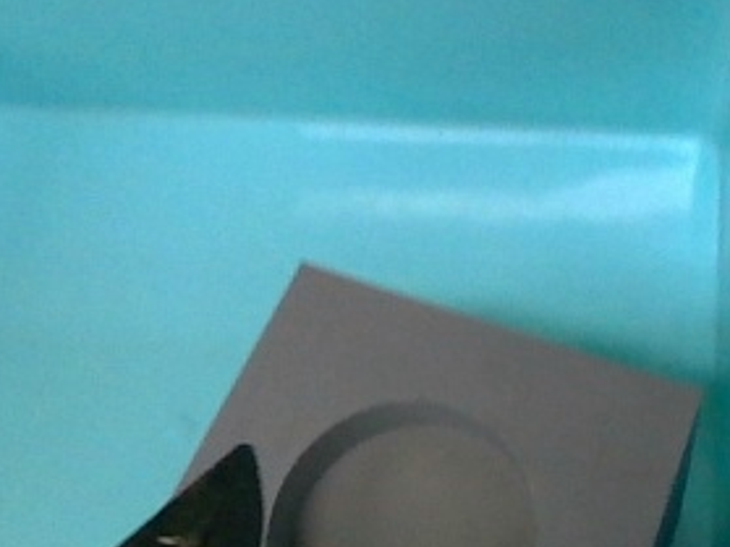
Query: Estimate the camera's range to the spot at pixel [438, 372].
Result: About 0.208 m from the camera.
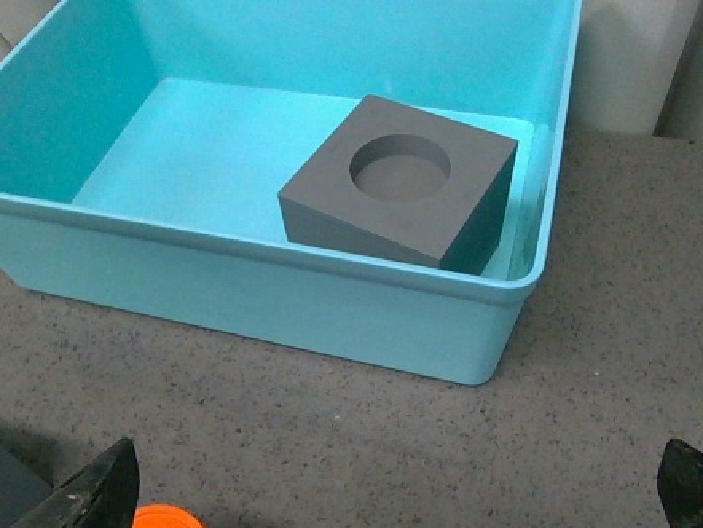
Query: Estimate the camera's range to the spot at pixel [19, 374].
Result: About 0.355 m from the camera.
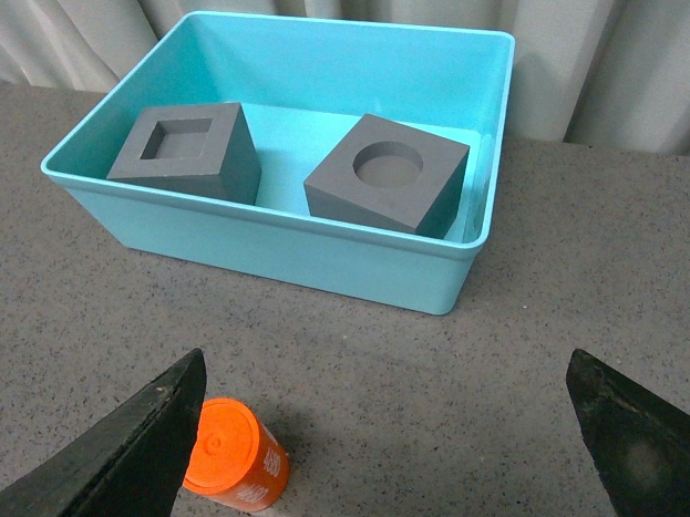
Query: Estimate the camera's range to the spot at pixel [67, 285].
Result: About 0.382 m from the camera.
